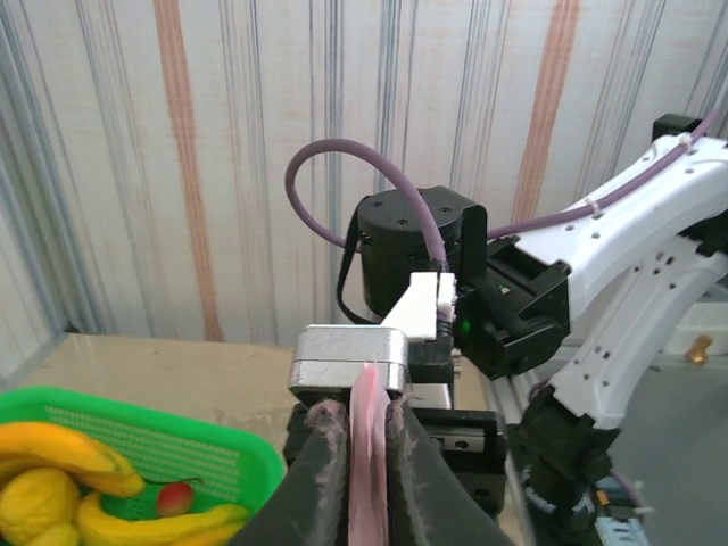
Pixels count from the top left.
- the red fruit breadth (meters): 0.036
- the green basket camera depth (meters): 0.491
- camera-to-red fruit distance (meters): 0.473
